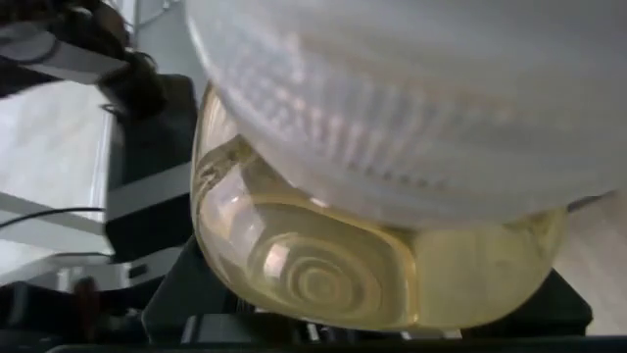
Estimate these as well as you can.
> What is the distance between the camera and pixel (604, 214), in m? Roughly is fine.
0.31 m
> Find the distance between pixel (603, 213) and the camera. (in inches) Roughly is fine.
12 in
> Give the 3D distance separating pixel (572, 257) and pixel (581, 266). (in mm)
10 mm
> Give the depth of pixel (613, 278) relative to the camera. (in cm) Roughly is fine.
29 cm
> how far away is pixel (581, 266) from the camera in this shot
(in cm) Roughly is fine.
30 cm
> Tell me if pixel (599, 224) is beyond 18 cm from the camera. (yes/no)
Yes
